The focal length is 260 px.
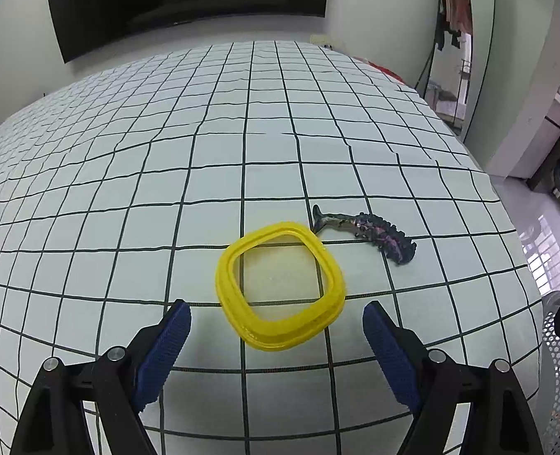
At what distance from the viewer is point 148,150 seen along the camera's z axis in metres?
0.215

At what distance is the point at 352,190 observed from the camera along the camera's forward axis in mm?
191

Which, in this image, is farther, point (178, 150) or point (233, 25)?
point (233, 25)

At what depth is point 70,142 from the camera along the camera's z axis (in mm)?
240

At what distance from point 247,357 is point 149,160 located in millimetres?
188

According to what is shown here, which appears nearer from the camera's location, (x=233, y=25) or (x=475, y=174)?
(x=475, y=174)

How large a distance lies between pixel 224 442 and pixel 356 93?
381 millimetres

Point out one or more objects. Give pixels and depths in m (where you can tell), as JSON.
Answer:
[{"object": "white grid-patterned bed", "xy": [236, 145], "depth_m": 0.216}, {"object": "yellow ring", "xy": [281, 285]}]

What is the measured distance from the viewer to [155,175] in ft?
0.643

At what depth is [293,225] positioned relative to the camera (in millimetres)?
148

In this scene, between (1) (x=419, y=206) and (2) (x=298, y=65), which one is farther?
(2) (x=298, y=65)

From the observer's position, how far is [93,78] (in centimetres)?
40.1

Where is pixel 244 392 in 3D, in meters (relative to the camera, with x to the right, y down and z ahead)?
(-0.018, 0.085, 0.110)

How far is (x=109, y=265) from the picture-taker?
14.7 centimetres

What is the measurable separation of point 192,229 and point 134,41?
1.377 m

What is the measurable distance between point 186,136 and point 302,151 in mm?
112

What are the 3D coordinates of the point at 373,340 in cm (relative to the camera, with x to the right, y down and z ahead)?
(4.2, 5.0, 9.9)

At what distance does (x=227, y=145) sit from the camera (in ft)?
0.711
